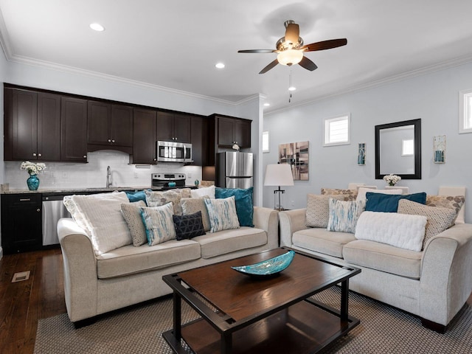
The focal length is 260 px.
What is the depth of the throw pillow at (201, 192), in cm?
322.5
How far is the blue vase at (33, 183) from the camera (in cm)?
381.0
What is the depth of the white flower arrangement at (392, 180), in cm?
439.5
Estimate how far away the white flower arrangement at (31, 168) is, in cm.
379.3
